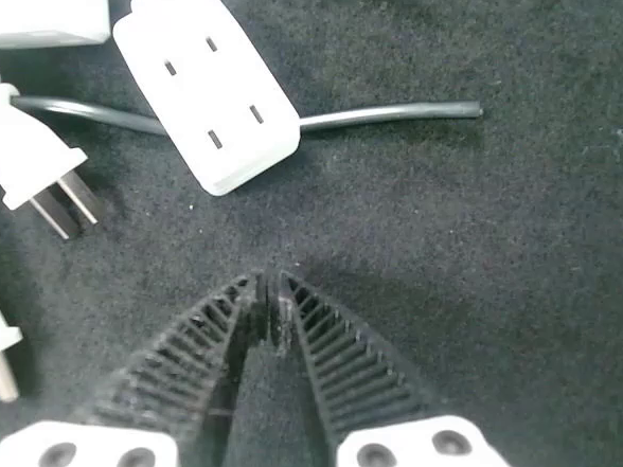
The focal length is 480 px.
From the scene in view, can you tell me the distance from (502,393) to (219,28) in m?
0.120

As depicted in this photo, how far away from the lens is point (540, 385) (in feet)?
0.436

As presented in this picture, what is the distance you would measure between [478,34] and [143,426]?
0.423ft

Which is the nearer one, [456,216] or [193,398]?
[193,398]

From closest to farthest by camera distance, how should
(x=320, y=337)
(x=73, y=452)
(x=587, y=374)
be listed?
(x=73, y=452) → (x=320, y=337) → (x=587, y=374)

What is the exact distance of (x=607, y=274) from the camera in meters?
0.134

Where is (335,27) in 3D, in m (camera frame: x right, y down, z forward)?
(0.007, -0.060, 0.138)

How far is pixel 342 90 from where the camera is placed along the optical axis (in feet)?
0.450

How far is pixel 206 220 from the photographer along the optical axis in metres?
0.137

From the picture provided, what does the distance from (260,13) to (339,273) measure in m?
0.079

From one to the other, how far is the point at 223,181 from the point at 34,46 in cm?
7.0

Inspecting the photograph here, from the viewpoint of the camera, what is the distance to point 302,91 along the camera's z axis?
0.137 meters

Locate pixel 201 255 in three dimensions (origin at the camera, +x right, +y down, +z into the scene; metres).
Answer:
(-0.031, 0.006, 0.137)

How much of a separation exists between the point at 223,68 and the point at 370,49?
0.046 meters

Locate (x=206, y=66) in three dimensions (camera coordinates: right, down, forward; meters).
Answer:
(-0.026, -0.041, 0.115)

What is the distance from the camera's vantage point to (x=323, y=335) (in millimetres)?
103

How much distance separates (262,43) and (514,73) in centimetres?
7.2

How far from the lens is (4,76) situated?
140 millimetres

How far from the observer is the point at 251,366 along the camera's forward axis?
0.135 metres

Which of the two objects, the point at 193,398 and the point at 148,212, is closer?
the point at 193,398

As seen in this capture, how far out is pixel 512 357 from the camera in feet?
0.438

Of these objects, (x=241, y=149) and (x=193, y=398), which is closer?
(x=193, y=398)

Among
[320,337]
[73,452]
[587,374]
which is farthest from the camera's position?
[587,374]
